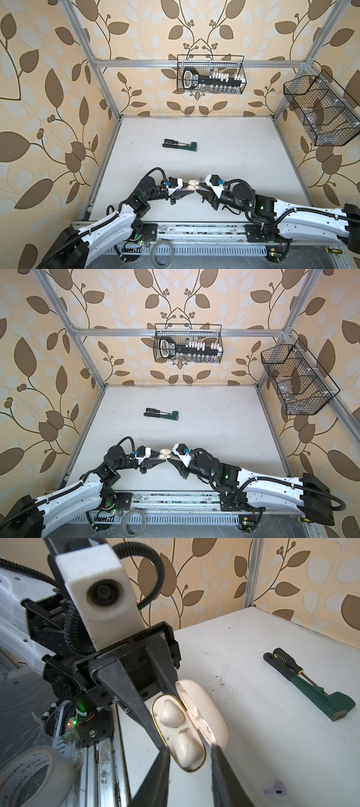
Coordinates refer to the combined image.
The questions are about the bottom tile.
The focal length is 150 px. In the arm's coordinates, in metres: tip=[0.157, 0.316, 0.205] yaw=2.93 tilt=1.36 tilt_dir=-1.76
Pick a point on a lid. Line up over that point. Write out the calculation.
Lid: at (206, 705)
Spot straight below the gripper: (189, 755)
Gap right in the image ~ 0.014 m
Gap up in the image ~ 0.027 m
Image right, in the arm's axes = (cos(yaw), sin(yaw)) = (cos(2.93), sin(2.93)) = (-0.978, 0.210)
Image up, in the arm's axes = (-sin(yaw), cos(yaw)) = (-0.210, -0.978)
Move = gap right * image right + gap up * image up = 0.014 * (-0.978, 0.210) + 0.027 * (-0.210, -0.978) = (-0.019, -0.023) m
New position = tip + move = (0.157, 0.316) + (-0.019, -0.023) = (0.138, 0.293) m
Distance to move = sqrt((-0.019)**2 + (-0.023)**2) = 0.030 m
Already lined up (within 0.02 m)? 0.030 >= 0.02, so no
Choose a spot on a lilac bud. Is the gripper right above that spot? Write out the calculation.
Lilac bud: at (275, 790)
Spot straight below the gripper: (189, 755)
Gap right in the image ~ 0.118 m
Gap up in the image ~ 0.031 m (as if seen from straight overhead; perspective puts the point's pixel below the landing spot)
Image right, in the arm's axes = (cos(yaw), sin(yaw)) = (cos(2.93), sin(2.93)) = (-0.978, 0.210)
Image up, in the arm's axes = (-sin(yaw), cos(yaw)) = (-0.210, -0.978)
Move = gap right * image right + gap up * image up = 0.118 * (-0.978, 0.210) + 0.031 * (-0.210, -0.978) = (-0.122, -0.006) m
New position = tip + move = (0.157, 0.316) + (-0.122, -0.006) = (0.035, 0.310) m
Distance to move = sqrt((-0.122)**2 + (-0.006)**2) = 0.122 m
Lined up (within 0.02 m)? 0.122 >= 0.02, so no
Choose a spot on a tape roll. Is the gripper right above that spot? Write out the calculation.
Tape roll: at (22, 778)
Spot straight below the gripper: (189, 755)
Gap right in the image ~ -0.304 m
Gap up in the image ~ 0.047 m (as if seen from straight overhead; perspective puts the point's pixel below the landing spot)
Image right, in the arm's axes = (cos(yaw), sin(yaw)) = (cos(2.93), sin(2.93)) = (-0.978, 0.210)
Image up, in the arm's axes = (-sin(yaw), cos(yaw)) = (-0.210, -0.978)
Move = gap right * image right + gap up * image up = -0.304 * (-0.978, 0.210) + 0.047 * (-0.210, -0.978) = (0.287, -0.110) m
New position = tip + move = (0.157, 0.316) + (0.287, -0.110) = (0.444, 0.206) m
Distance to move = sqrt(0.287**2 + (-0.110)**2) = 0.307 m
Lined up (within 0.02 m)? 0.307 >= 0.02, so no
